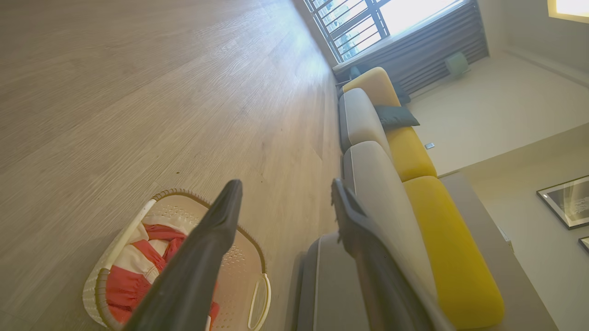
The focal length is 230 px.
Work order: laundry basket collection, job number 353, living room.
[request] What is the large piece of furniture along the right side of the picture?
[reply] It is a sofa with yellow and grey cushions.
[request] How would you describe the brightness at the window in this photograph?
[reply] Very bright and overexposed.
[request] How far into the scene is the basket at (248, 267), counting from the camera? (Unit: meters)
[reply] Around 0.52 m
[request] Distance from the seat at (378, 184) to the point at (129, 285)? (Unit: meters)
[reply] Around 1.44 m
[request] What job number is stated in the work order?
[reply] 353
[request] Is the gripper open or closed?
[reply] Open.
